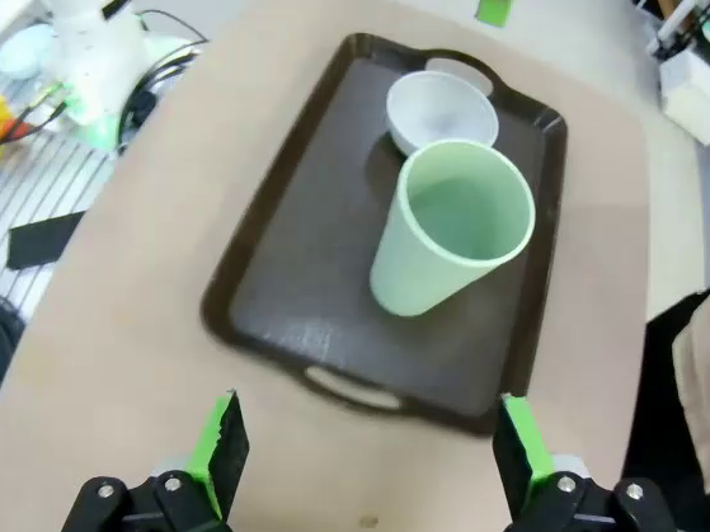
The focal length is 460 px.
**Which sits closer to the camera, the spot at pixel x=249, y=404 or the spot at pixel x=22, y=174, in this frame?**
the spot at pixel x=249, y=404

**How far does the camera sit from the cup at pixel x=450, y=229 in cm? No need to be exact.**
~37 centimetres

**closer to camera: the spot at pixel x=339, y=439 or the spot at pixel x=611, y=29?**
the spot at pixel x=339, y=439

**what is distance of the spot at pixel x=189, y=92 to the camera
(in cm) No need to be exact.**
~47 centimetres

**Please estimate how far the spot at pixel x=22, y=174 lies from the cup at pixel x=450, y=229. (in cm) No need to be exact.**
~62 centimetres

**If you stretched a string from the spot at pixel x=83, y=349 straight to the spot at pixel x=339, y=439, how long would it be in cm? No need to be exact.**
~24 centimetres

**Could you check if the spot at pixel x=83, y=349 is closer to the camera than 70 centimetres? Return a boolean.**
true

**In this picture, how far from the camera is the spot at pixel x=319, y=380 in cm? No need to be exact.**
~38 centimetres

